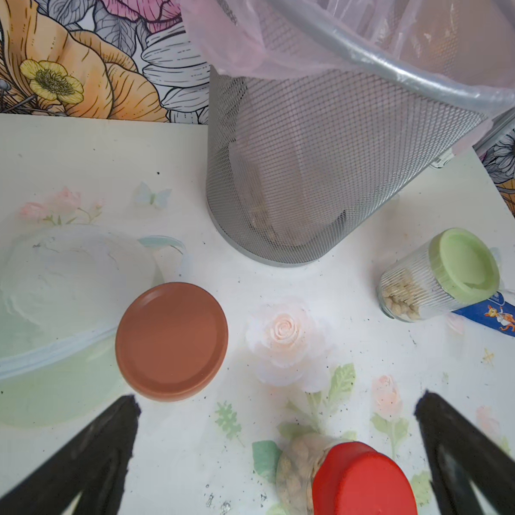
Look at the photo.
what depth is the brown lid seen at [172, 331] at
In cm, please. Reply in plain English.
Estimated at 21.8 cm.
Do we move right or left to line up with the brown lid seen at [172, 331]? Reply in plain English.
Confirmed: left.
